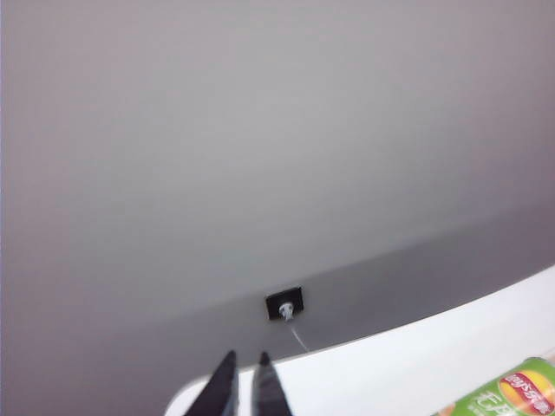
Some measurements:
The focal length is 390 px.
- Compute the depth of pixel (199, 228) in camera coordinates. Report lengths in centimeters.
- Approximately 74cm
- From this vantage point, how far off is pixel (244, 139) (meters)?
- Approximately 0.66m
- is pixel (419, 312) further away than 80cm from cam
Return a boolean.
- True
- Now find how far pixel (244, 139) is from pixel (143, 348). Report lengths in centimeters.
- Approximately 55cm
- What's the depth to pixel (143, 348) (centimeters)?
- Approximately 89cm
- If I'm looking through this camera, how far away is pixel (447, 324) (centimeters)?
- Approximately 47cm
